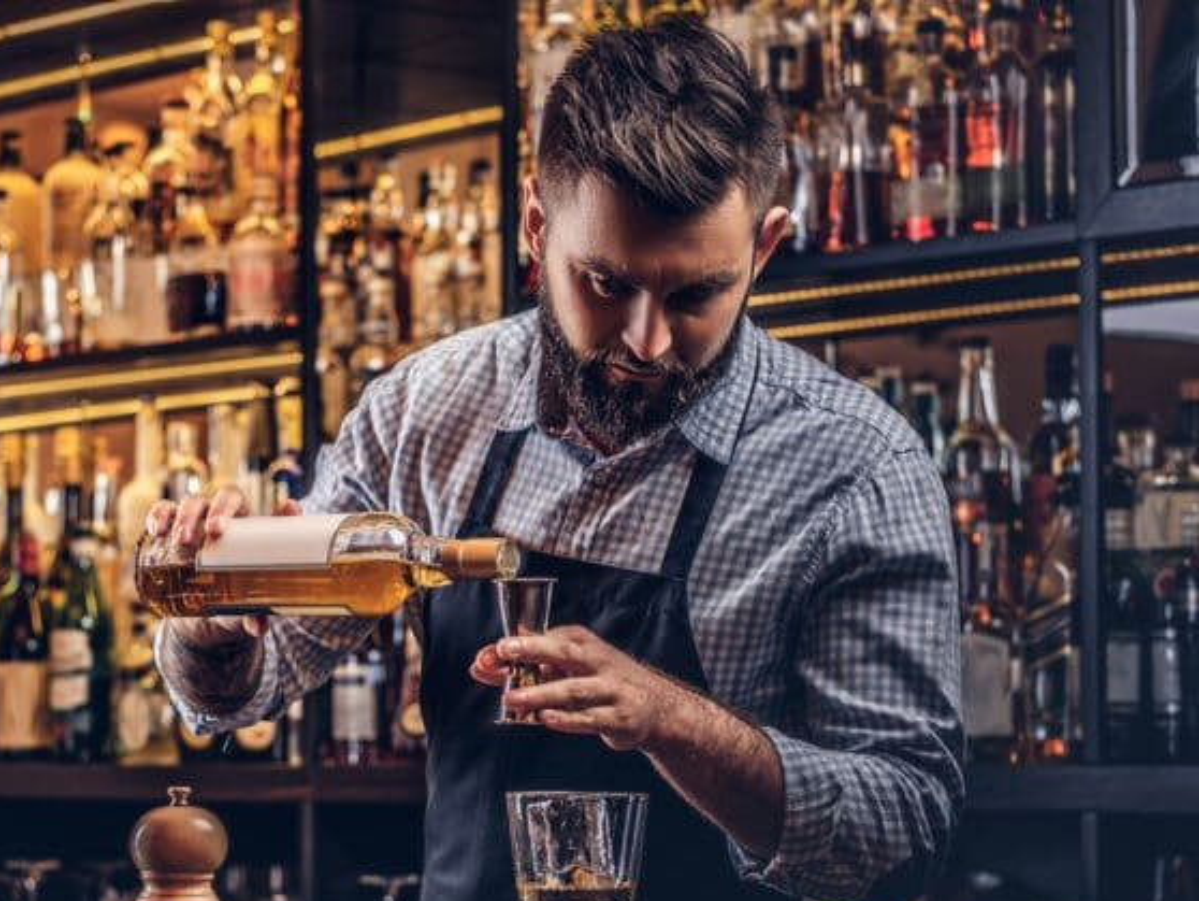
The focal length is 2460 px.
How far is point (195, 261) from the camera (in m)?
3.66
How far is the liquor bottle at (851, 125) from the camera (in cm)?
299.2
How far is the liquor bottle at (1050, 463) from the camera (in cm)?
291.0
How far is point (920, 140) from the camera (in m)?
2.92
